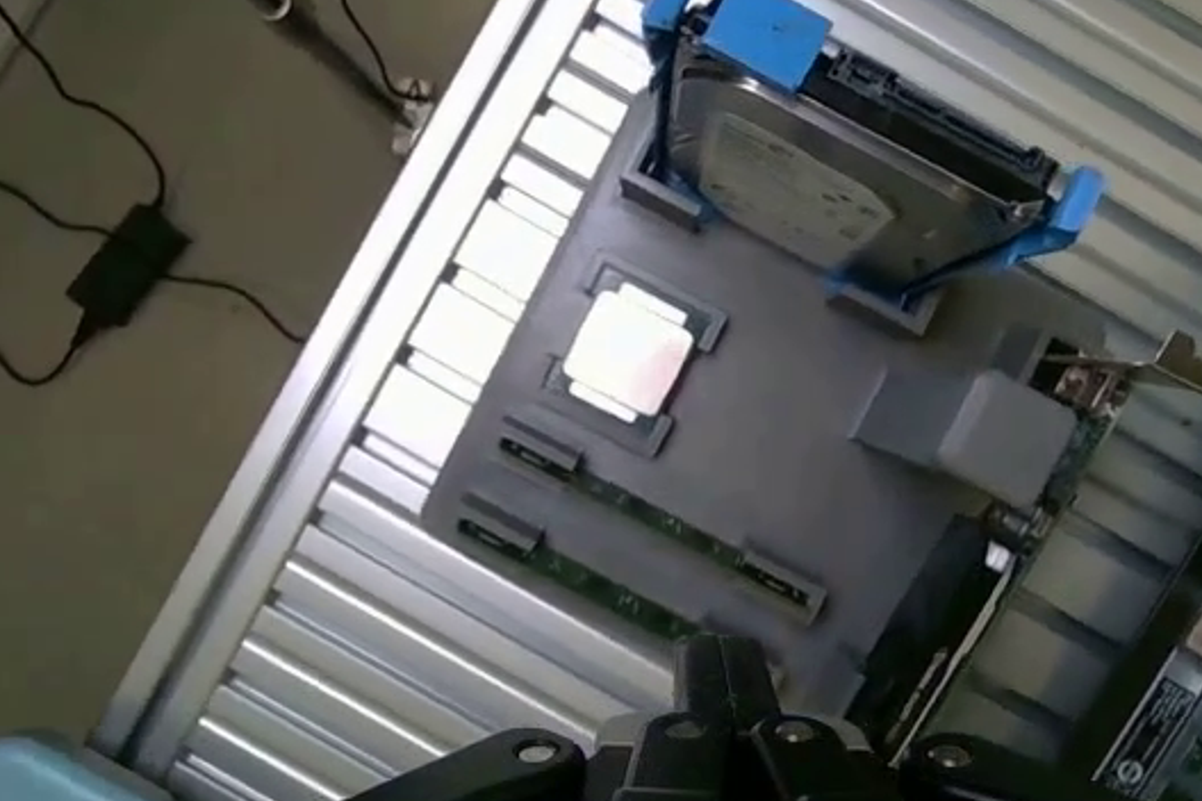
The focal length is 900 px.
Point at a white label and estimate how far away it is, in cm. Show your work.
Position in the image: (770, 187)
Endpoints: (705, 149), (867, 242)
Span in the image = sqrt((867 - 705)^2 + (242 - 149)^2) = 187 px
Physical span: about 6.0 cm
Distance from the camera = focal length * physical span / span in the image = 900 * 6.0 / 187 = 28.9 cm
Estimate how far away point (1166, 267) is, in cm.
37.1
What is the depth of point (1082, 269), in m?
0.372
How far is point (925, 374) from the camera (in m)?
0.366
